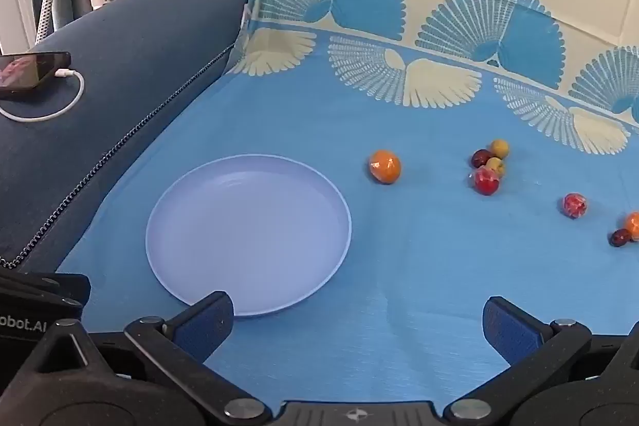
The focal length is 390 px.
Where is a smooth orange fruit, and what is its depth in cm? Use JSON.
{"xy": [386, 167], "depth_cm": 44.3}
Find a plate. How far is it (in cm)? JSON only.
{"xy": [257, 227], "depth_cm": 37.8}
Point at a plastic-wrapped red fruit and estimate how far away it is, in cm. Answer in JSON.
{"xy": [574, 204], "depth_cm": 42.4}
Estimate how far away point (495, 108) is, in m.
0.590
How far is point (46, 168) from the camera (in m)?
0.284
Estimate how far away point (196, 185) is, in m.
0.394
